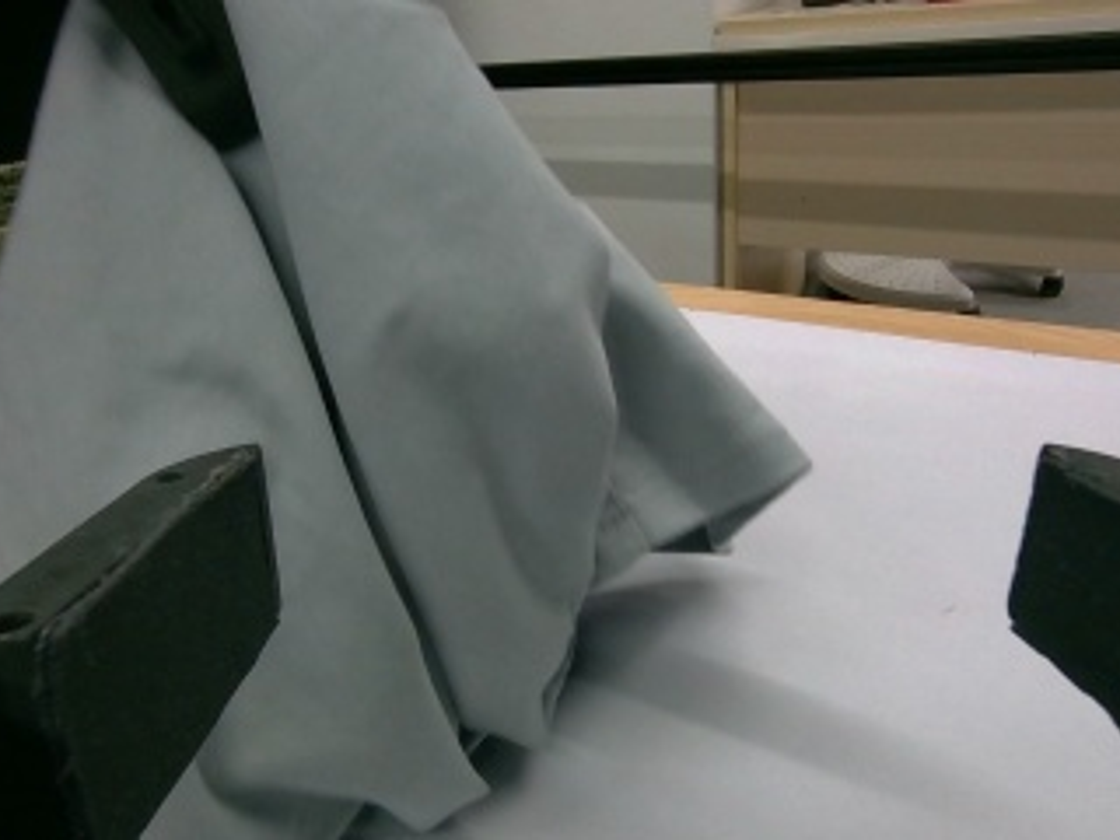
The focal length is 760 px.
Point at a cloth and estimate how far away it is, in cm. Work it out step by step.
Position in the image: (565, 442)
Endpoints: (19, 201), (547, 722)
Apparent span = √((547 - 19)² + (722 - 201)²) = 742 px
True span ≈ 17.4 cm
Distance from the camera = focal length · true span / apparent span = 760 · 17.4 / 742 = 17.8 cm
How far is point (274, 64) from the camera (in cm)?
15.6
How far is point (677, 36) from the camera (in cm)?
143.2
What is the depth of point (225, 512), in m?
0.08
